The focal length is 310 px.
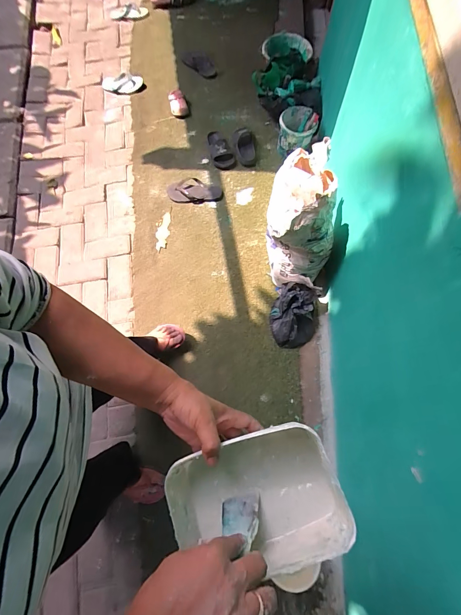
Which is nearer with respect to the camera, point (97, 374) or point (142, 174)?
point (97, 374)

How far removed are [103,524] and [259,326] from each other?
0.851 metres

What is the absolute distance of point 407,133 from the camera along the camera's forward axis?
712 millimetres

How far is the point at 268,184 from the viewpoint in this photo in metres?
1.486

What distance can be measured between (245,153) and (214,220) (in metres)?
0.477

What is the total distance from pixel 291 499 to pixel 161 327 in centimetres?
83.5

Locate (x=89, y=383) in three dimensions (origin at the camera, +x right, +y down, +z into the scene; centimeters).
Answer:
(-17.4, 9.4, 38.2)

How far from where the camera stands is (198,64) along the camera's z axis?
7.031ft

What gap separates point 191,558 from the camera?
0.893 feet

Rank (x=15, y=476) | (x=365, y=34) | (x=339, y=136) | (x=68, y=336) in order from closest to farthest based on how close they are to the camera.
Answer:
(x=15, y=476) < (x=68, y=336) < (x=365, y=34) < (x=339, y=136)

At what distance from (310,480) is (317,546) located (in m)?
0.074

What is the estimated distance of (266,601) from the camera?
10.37 inches

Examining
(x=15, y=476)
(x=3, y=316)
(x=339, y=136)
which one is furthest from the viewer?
(x=339, y=136)

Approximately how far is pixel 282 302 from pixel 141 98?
1.601 meters

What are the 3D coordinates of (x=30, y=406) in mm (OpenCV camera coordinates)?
(-152, 75, 235)

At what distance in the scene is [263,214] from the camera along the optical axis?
4.691 ft

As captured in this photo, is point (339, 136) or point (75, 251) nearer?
point (339, 136)

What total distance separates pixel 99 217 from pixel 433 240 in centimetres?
143.9

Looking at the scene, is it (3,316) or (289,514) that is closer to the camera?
(3,316)

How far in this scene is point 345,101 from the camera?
119.3 cm

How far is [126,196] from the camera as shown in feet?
5.155

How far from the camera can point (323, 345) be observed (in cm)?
118.8

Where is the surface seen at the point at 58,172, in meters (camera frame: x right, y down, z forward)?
(-0.948, -0.741, 1.695)
